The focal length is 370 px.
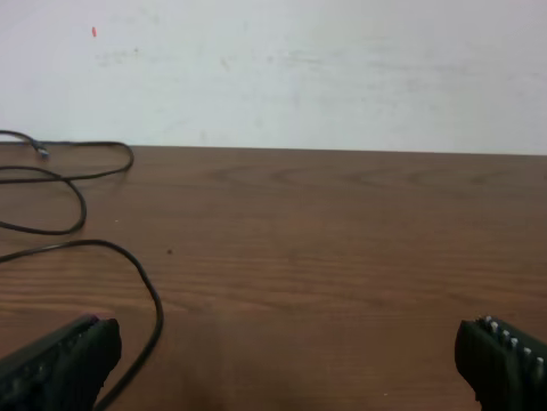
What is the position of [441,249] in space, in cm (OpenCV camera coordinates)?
(18.7, 4.9, 40.3)

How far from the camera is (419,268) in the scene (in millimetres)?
375

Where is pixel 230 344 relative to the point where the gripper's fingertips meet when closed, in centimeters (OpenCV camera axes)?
(-3.7, 7.4, 19.5)

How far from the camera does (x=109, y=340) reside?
91mm

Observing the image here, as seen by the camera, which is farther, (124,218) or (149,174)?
(149,174)

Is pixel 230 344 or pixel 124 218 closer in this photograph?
pixel 230 344

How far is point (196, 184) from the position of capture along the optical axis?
0.507m

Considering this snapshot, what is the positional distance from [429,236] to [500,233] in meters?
0.095

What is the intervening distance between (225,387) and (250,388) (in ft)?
0.058

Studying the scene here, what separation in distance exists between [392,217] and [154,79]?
39.6cm

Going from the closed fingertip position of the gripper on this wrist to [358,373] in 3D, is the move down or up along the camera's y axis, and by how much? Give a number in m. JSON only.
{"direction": "down", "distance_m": 0.091}

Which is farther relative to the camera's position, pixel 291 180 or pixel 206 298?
pixel 291 180

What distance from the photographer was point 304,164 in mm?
572

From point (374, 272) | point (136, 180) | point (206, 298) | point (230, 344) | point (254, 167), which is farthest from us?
point (254, 167)

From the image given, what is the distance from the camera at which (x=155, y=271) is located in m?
0.358

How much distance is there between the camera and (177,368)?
27.1 cm

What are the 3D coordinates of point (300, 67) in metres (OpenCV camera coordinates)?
(0.041, -0.207, 0.557)

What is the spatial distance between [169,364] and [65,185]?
322 millimetres

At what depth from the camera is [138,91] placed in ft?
1.854

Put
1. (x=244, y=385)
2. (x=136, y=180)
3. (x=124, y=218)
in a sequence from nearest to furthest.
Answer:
(x=244, y=385) → (x=124, y=218) → (x=136, y=180)

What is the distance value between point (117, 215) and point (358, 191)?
1.011 feet

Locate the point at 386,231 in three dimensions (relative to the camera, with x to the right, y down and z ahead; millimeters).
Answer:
(133, 30, 429)

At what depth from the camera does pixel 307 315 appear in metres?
0.318

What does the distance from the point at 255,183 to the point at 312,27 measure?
240mm

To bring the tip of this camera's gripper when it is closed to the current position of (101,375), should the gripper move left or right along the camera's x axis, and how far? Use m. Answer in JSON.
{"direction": "left", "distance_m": 0.043}

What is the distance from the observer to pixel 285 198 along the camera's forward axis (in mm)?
484

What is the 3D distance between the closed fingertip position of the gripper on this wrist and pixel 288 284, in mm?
257
